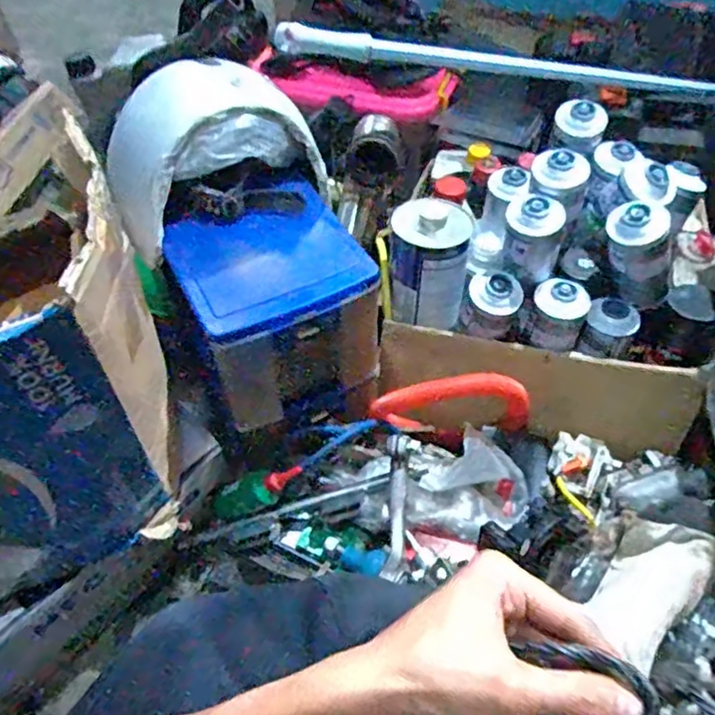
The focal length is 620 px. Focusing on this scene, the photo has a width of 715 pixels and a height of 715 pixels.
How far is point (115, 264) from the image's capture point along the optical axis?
0.446 metres

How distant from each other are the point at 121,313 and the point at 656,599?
55.5 centimetres

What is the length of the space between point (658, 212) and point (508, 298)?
0.599ft

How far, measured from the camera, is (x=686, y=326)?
0.730 m

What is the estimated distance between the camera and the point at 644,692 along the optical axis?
26.9 cm

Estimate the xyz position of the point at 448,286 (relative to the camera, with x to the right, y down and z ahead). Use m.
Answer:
(0.115, -0.090, 0.771)

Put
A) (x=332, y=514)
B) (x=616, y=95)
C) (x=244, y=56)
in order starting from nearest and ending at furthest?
(x=332, y=514)
(x=616, y=95)
(x=244, y=56)

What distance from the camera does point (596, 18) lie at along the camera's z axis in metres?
0.989

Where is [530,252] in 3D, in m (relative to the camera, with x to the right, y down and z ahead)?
(0.205, -0.124, 0.723)

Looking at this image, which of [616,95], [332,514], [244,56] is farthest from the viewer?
[244,56]

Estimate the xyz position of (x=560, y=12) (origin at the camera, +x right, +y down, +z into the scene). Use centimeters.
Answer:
(33.7, -57.4, 100.6)

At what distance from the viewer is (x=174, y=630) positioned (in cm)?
66.1

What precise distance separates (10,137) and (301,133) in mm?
513

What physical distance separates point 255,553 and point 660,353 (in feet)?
1.747

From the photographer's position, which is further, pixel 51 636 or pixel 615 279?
pixel 615 279

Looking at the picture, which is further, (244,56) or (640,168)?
(244,56)

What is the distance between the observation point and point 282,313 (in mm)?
582

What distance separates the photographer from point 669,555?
2.072 feet

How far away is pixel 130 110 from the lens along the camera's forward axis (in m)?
0.664

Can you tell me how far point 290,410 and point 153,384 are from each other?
0.176 meters

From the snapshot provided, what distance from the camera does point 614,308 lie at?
72.7 cm

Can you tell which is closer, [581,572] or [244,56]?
[581,572]

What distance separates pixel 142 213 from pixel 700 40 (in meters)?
0.876
